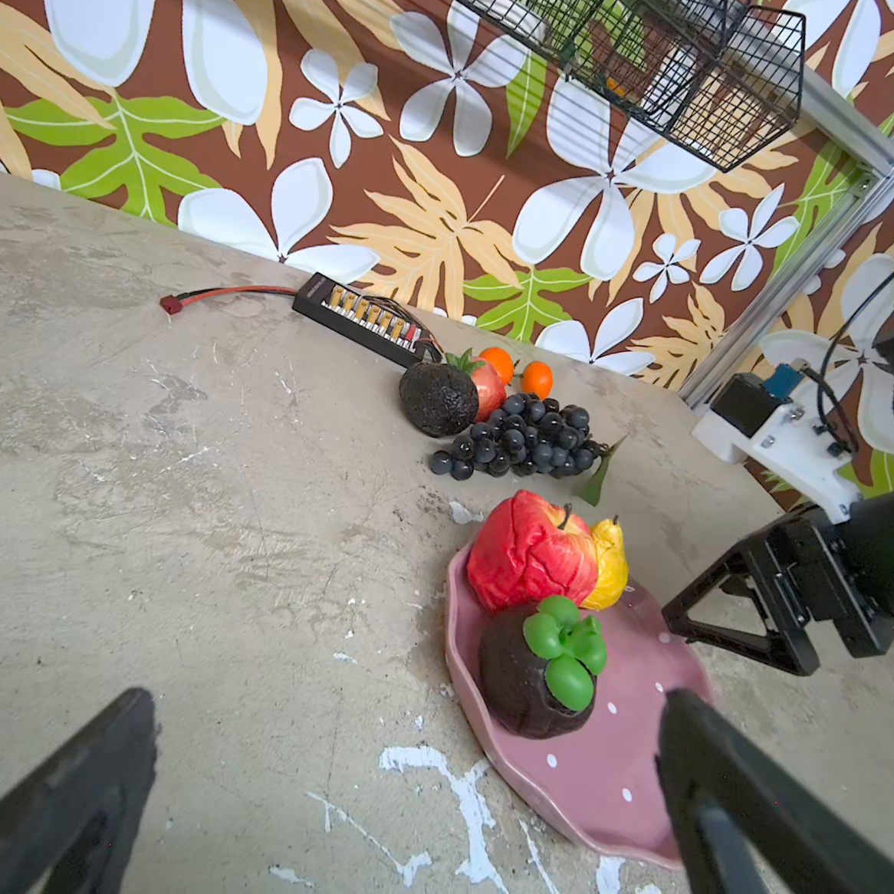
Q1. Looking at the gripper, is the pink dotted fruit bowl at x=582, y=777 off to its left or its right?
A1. Right.

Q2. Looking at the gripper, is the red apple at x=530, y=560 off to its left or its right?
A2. Right.

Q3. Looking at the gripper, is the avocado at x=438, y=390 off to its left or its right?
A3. Right.

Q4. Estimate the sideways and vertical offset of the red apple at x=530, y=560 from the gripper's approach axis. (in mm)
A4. Right: 69 millimeters; down: 104 millimeters.

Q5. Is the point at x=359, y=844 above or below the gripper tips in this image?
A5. Below.

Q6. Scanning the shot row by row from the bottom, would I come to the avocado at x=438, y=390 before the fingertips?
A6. No.

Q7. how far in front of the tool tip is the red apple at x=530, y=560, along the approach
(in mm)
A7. ~164 millimeters.

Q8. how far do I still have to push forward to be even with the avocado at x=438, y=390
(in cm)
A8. ~32.5 centimeters.

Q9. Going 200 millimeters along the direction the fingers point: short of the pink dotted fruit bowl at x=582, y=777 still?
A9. No.

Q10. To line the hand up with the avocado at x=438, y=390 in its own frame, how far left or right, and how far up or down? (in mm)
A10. Right: 26 millimeters; down: 75 millimeters.

